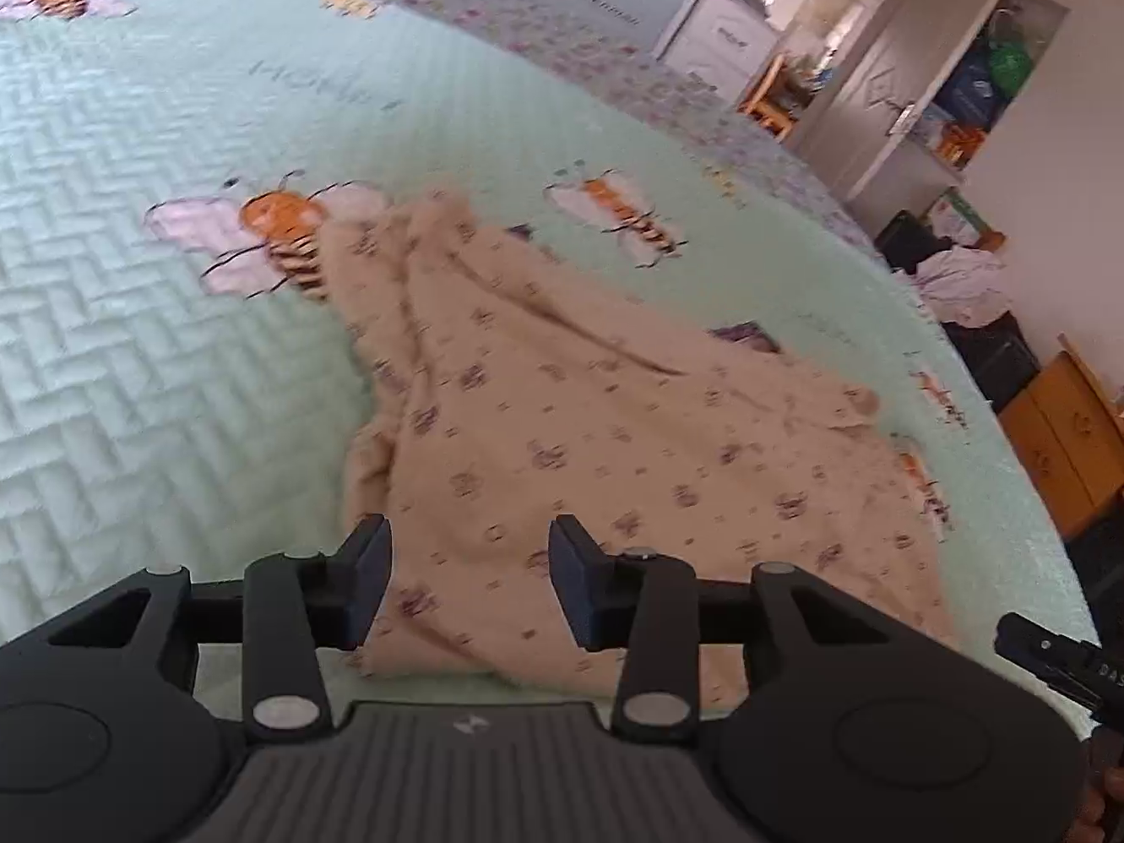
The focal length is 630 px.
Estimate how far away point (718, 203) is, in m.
0.748
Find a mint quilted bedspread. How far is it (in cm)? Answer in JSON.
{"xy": [37, 415], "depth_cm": 18.5}
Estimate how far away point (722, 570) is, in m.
0.263
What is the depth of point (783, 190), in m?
1.076
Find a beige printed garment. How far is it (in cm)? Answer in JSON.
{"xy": [529, 392], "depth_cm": 29.9}
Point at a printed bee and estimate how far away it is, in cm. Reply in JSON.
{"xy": [609, 201], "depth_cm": 55.9}
